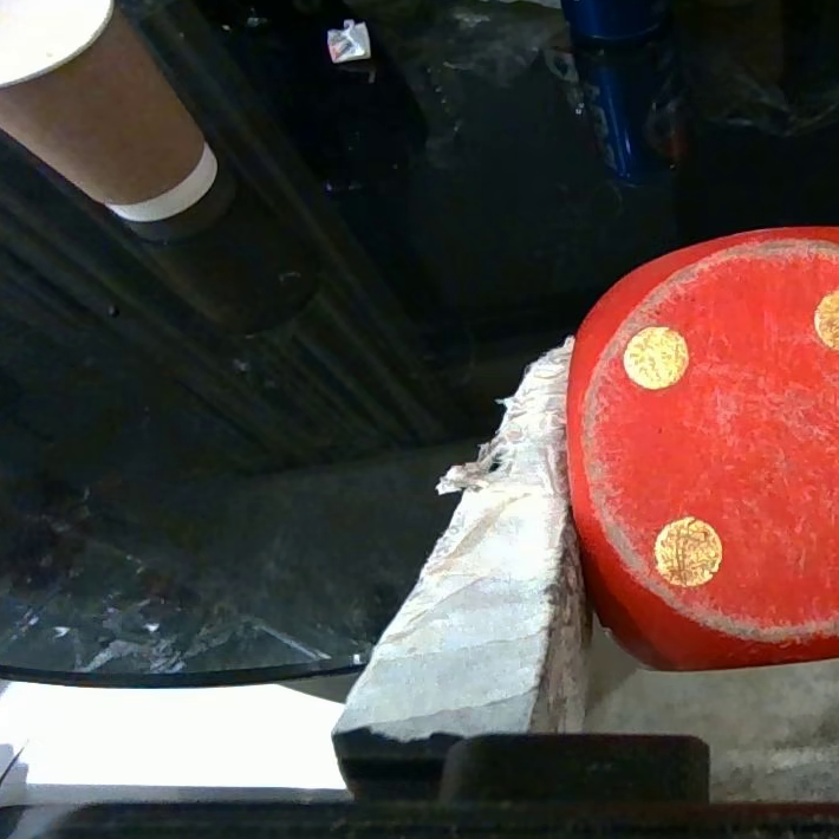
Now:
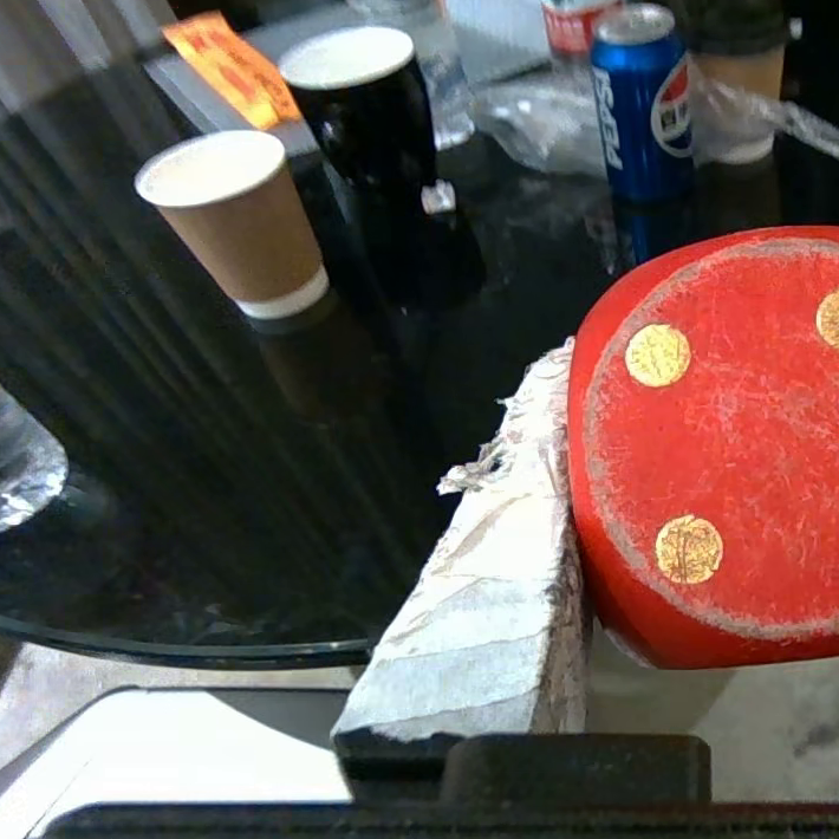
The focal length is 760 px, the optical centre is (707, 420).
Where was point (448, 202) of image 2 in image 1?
[361, 49]
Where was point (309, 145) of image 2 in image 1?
out of view
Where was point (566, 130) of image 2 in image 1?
out of view
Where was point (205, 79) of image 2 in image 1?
out of view
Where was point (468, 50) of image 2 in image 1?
out of view
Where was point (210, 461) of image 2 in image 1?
[95, 420]
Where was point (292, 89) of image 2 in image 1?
out of view
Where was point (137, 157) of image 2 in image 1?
out of view
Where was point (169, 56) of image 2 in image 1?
out of view
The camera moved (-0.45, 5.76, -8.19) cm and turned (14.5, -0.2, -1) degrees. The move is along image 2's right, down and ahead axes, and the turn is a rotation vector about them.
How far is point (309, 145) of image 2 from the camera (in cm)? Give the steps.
Same point in image 1: out of view, so can't triangulate
Depth ≈ 63.4 cm
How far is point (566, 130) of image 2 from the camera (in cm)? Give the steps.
Same point in image 1: out of view, so can't triangulate
Depth ≈ 56.7 cm
